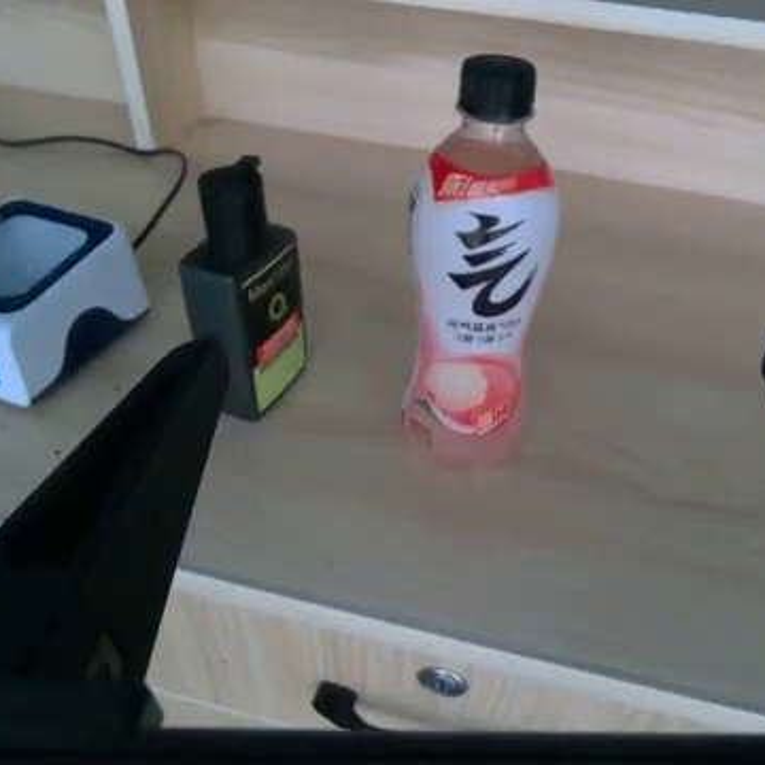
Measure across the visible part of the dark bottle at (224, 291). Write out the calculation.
Actual size: about 6.3 cm
Edge pixels: (184, 296), (300, 282)
Apparent size = sqrt((300 - 184)^2 + (296 - 282)^2) = 117 px
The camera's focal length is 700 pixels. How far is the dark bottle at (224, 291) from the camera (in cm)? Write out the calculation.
Depth = focal length * actual size / apparent size = 700 * 6.3 / 117 = 37.7 cm
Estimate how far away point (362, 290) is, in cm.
51.5
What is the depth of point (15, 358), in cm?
36.9
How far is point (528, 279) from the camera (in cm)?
28.8
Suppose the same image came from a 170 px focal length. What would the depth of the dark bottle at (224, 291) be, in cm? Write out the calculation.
Depth = focal length * actual size / apparent size = 170 * 6.3 / 117 = 9.2 cm
